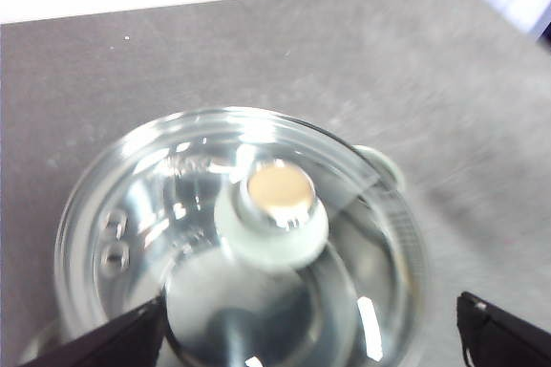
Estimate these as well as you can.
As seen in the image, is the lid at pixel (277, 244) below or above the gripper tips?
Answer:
Above
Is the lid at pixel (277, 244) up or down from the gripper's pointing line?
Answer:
Down
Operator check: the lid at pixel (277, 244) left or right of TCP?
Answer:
Left
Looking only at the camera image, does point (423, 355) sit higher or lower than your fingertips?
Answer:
Lower
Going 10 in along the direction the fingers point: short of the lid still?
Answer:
Nope
